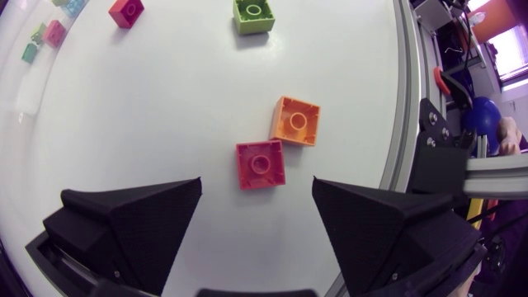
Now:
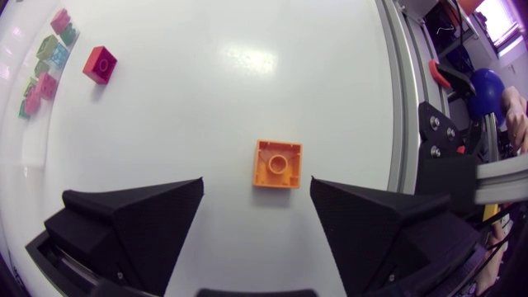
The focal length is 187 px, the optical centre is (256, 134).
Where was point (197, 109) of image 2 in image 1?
[223, 63]
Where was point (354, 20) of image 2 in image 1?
[372, 18]
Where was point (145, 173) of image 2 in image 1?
[158, 118]
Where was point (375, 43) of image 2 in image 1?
[388, 42]
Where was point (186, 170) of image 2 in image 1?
[203, 119]
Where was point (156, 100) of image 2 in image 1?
[181, 49]
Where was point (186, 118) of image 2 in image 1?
[211, 70]
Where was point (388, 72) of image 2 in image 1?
[396, 69]
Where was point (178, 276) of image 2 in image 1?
hidden
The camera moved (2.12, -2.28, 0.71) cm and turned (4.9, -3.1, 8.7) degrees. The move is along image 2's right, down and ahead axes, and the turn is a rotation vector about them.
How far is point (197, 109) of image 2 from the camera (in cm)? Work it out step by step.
Match in image 1: (223, 63)
Lens distortion: small
Corrected for the turn = (223, 63) rotated by (-4.9, 3.1, -8.7) degrees = (225, 86)
Disparity in x = 225 - 197 = 28 px
Pixels from centre = 225 - 256 = -31 px
Depth = (focal length * move right - pixels from centre * move ahead) / disparity = (187 * 2.12 - (-31) * 0.71) / 28 = (396.44 - (-22.01)) / 28 = 418.45 / 28 = 14.9 cm
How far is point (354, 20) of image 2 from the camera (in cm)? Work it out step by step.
Match in image 1: (372, 18)
Lens distortion: too large to triangulate
Depth by eye: about 19.2 cm
